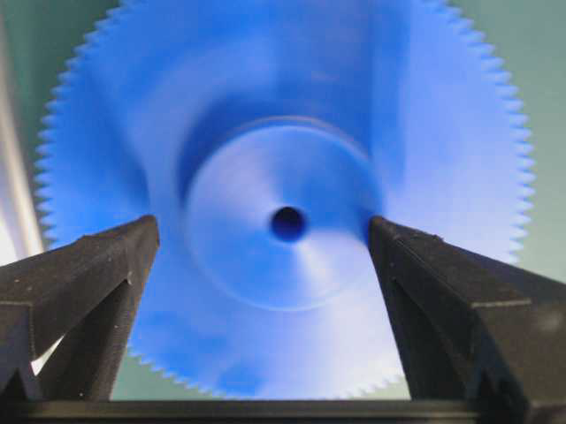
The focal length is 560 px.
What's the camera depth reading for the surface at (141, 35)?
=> Looks like 0.159 meters.
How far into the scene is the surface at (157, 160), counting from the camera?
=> 0.171 meters.
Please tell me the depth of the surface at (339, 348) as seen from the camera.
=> The surface at (339, 348) sits about 0.195 meters away.
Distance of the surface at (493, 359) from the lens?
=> 0.088 meters from the camera.
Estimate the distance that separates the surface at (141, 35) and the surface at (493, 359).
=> 0.124 meters or so.
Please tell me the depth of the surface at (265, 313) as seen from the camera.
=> 0.189 meters, roughly.
